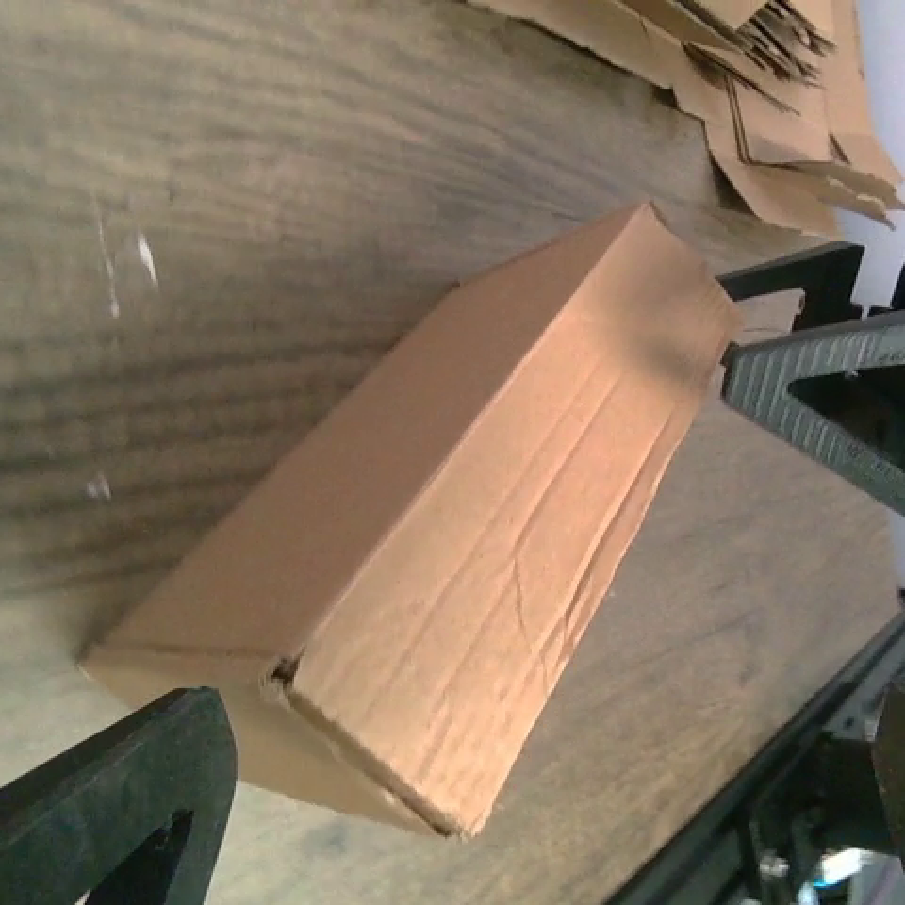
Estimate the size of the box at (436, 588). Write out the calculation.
Actual size ~ 19.4 cm
Edge pixels: (244, 779), (726, 302)
Size in the image = sqrt((726 - 244)**2 + (779 - 302)**2) = 678 px
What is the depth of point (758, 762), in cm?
42.1
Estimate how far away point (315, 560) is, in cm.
14.7
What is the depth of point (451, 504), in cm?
15.2
